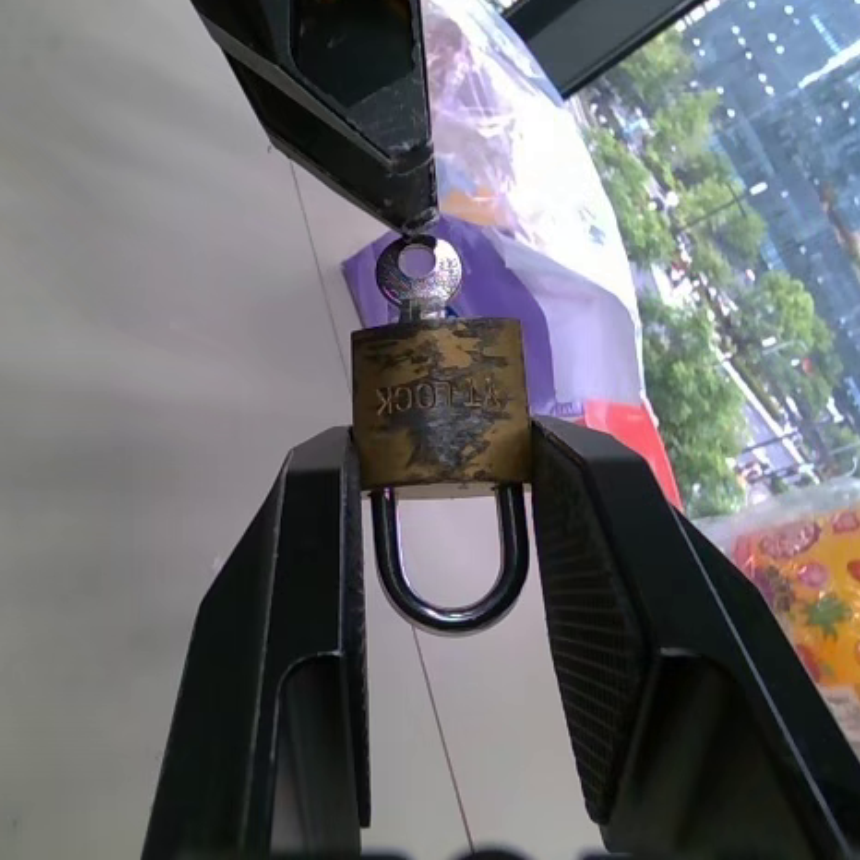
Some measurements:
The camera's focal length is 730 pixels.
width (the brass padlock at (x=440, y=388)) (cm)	2.4
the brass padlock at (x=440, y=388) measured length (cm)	5.9
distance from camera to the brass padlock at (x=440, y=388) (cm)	10.1
